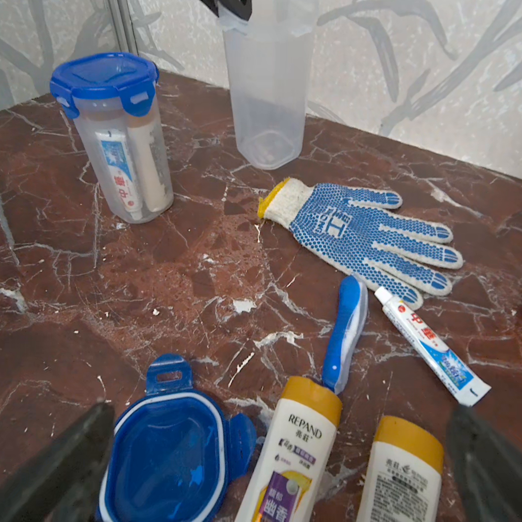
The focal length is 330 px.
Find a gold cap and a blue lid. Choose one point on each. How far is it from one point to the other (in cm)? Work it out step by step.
Gold cap: pixel (303, 391), depth ≈ 23.1 cm
Blue lid: pixel (106, 75), depth ≈ 29.2 cm
Difference across the image ≈ 28.6 cm
Depth difference = 29.2 - 23.1 = 6.1 cm
Distance = √(difference across the image² + depth difference²) = √(28.6² + 6.1²) = 29.2 cm
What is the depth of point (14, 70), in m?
0.60
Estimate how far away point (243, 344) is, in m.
0.28
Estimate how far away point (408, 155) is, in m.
0.50
